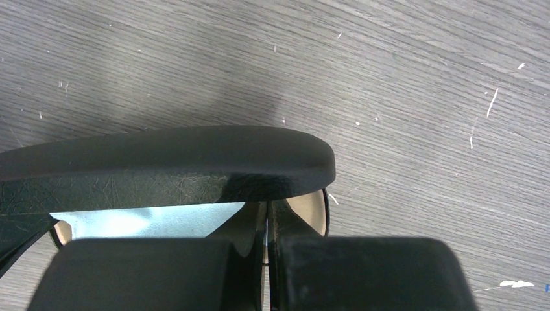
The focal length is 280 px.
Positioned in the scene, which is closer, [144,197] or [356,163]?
[144,197]

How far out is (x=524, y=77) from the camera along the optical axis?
0.17 meters

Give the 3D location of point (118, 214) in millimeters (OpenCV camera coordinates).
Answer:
(-87, 31, 158)

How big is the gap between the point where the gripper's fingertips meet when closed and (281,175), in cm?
6.3

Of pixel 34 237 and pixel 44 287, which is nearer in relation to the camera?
pixel 44 287

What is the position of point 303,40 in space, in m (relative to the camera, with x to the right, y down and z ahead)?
(0.018, -0.065, 0.153)

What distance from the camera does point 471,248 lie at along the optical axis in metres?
0.20

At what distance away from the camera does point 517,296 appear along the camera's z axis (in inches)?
8.62

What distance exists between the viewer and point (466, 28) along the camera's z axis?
157 mm

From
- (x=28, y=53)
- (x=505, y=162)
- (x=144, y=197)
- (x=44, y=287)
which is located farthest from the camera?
(x=505, y=162)

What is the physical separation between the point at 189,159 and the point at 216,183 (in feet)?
0.04

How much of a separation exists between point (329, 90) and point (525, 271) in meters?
0.21

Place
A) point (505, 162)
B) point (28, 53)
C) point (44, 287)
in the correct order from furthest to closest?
point (505, 162)
point (28, 53)
point (44, 287)

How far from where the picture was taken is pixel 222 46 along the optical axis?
5.94 inches

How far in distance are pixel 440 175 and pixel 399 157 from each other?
0.03 metres

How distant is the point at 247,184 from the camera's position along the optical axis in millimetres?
89

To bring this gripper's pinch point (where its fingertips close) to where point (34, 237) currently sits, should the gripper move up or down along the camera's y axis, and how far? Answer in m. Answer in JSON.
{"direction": "down", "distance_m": 0.025}

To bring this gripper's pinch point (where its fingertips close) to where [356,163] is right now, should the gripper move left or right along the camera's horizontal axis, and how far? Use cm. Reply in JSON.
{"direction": "right", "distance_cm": 5.6}

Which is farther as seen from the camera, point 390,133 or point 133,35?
point 390,133

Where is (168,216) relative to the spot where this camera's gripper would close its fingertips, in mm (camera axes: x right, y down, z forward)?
(-55, 15, 9)

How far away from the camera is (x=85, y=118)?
156mm

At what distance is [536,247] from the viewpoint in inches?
8.11

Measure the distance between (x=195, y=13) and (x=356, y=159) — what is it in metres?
0.12

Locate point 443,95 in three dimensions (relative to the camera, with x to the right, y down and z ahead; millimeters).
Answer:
(104, -38, 168)

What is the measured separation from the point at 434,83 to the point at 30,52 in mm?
223

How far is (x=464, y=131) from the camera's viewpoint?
17.5 cm

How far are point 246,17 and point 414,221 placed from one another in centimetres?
16.8
